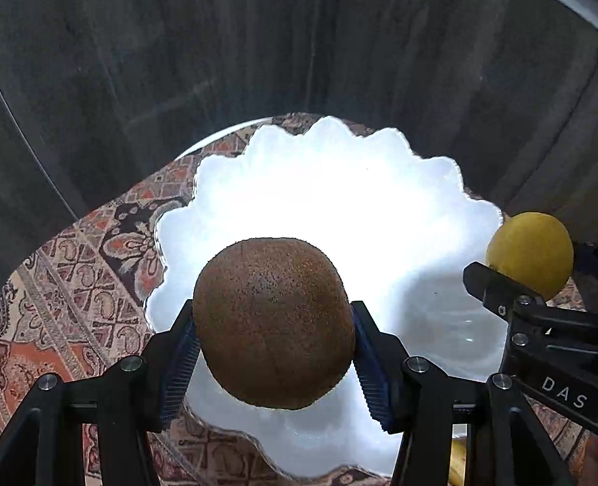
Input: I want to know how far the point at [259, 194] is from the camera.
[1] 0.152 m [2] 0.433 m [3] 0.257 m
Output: 3
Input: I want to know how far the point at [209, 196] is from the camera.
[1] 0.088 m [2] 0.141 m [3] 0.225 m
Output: 3
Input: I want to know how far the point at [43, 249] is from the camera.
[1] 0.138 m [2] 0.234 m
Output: 2
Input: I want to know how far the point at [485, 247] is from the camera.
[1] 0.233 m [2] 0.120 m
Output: 1
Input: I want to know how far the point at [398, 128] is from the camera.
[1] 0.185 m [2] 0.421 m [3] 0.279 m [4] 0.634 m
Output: 2
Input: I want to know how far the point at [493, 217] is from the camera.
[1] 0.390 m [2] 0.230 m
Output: 2
